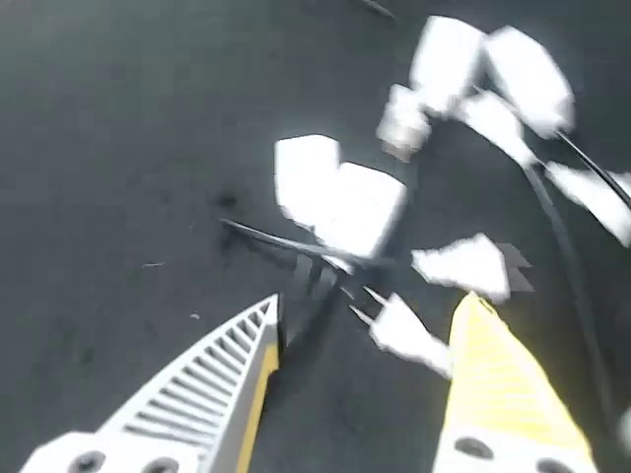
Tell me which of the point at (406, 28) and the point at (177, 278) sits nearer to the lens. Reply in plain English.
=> The point at (177, 278) is nearer the lens.
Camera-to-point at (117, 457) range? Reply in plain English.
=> I'd estimate 70 millimeters.
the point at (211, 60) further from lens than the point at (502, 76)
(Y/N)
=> Y.
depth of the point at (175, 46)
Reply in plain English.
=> Roughly 327 millimeters.
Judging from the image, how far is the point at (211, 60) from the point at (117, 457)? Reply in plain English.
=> roughly 293 millimeters
